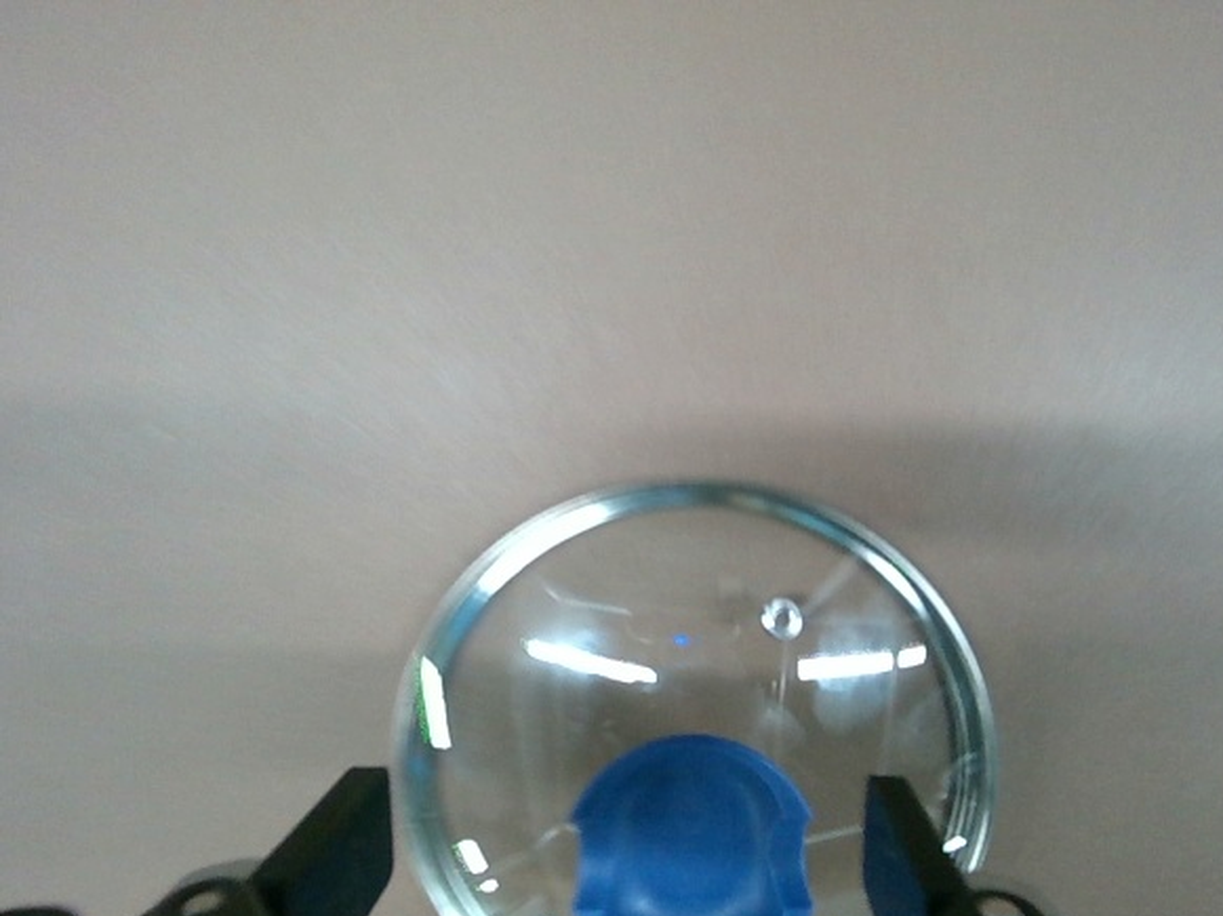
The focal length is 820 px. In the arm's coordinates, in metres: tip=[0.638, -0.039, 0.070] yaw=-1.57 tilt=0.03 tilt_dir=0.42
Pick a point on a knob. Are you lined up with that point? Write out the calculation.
Knob: pixel (693, 855)
Going straight down, the gripper lands at: (634, 789)
Error right in the image ≈ 0.013 m
Error up in the image ≈ -0.016 m
Image right, in the arm's axes = (cos(yaw), sin(yaw)) = (cos(-1.57), sin(-1.57)) = (0.001, -1.000)
Image up, in the arm's axes = (-sin(yaw), cos(yaw)) = (1.000, 0.001)
Move = error right · image right + error up · image up = 0.013 · (0.001, -1.000) + (-0.016) · (1.000, 0.001) = (-0.016, -0.013) m
Target = tip + move = (0.638, -0.039) + (-0.016, -0.013) = (0.622, -0.052) m
Distance to move = √((-0.016)² + (-0.013)²) = 0.021 m
Lined up (within 0.02 m)? 0.021 ≥ 0.02, so no
